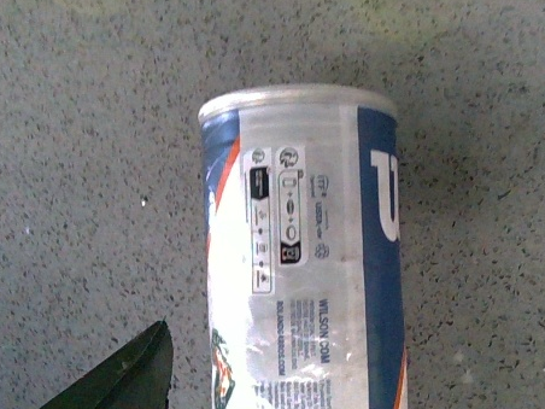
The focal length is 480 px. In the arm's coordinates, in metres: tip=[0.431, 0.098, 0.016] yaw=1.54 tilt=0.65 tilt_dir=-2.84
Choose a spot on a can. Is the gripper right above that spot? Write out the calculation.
Can: at (305, 314)
Spot straight below the gripper: (390, 314)
Error right in the picture ~ -0.025 m
Error up in the picture ~ 0.000 m
Picture right, in the arm's axes = (cos(yaw), sin(yaw)) = (cos(1.54), sin(1.54)) = (0.031, 1.000)
Picture up, in the arm's axes = (-sin(yaw), cos(yaw)) = (-1.000, 0.031)
Move = error right * picture right + error up * picture up = -0.025 * (0.031, 1.000) + 0.000 * (-1.000, 0.031) = (-0.001, -0.025) m
Target = tip + move = (0.431, 0.098) + (-0.001, -0.025) = (0.430, 0.073) m
Length of the move = sqrt((-0.001)**2 + (-0.025)**2) = 0.025 m
Lined up (within 0.02 m)? 0.025 >= 0.02, so no
